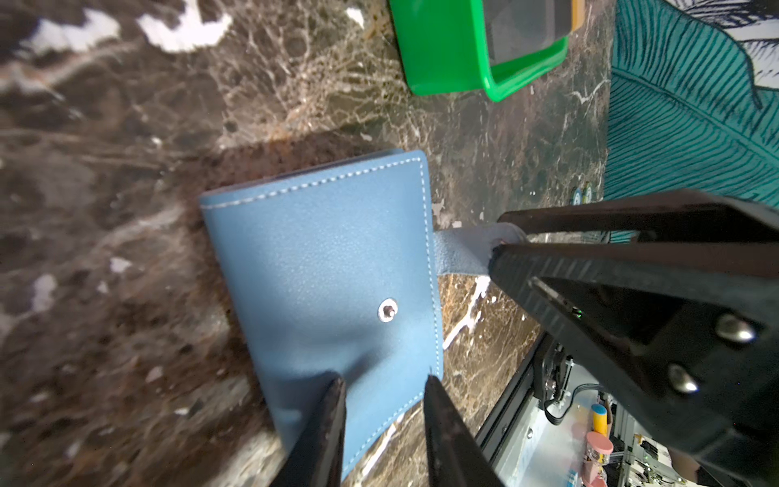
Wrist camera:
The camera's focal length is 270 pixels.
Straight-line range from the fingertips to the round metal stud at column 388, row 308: 0.027 m.
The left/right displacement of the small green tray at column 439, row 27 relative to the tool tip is 0.022 m to the right.
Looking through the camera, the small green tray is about 0.096 m away.
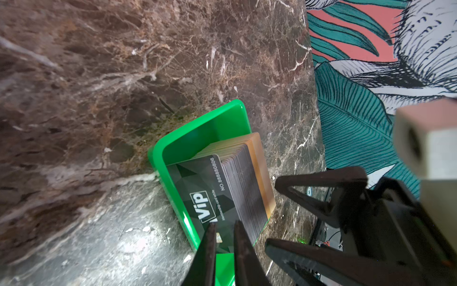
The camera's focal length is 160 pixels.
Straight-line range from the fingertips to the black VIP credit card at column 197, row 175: 0.043 m.
